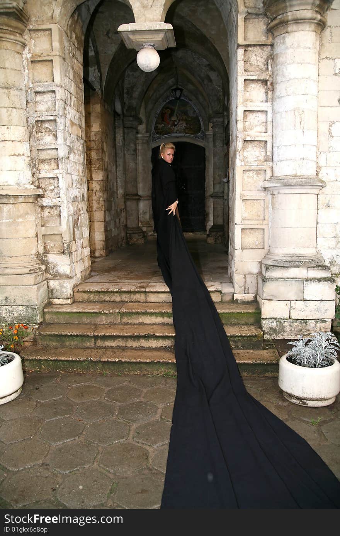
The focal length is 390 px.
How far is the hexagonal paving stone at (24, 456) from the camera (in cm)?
304.9
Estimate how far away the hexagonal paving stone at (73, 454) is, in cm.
300.4
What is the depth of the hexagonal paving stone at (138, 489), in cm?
260.7
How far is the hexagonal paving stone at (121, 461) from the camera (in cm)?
296.3
